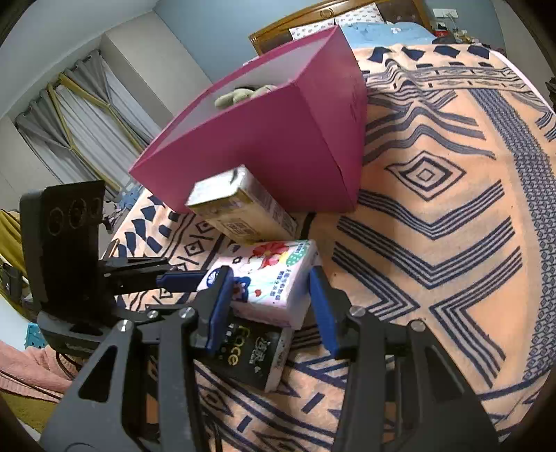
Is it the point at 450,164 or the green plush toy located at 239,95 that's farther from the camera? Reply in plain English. The green plush toy located at 239,95 is farther.
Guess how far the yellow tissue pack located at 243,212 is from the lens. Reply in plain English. That's 124 mm.
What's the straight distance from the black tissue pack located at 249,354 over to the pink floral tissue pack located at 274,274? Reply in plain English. About 49 mm, straight-line.
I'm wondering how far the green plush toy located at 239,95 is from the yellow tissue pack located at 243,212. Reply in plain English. ~232 mm
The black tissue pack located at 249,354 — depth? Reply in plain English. The black tissue pack located at 249,354 sits about 102 mm away.
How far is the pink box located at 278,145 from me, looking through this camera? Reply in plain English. Somewhere near 115 mm.
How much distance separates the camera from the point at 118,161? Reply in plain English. Roughly 1824 mm.
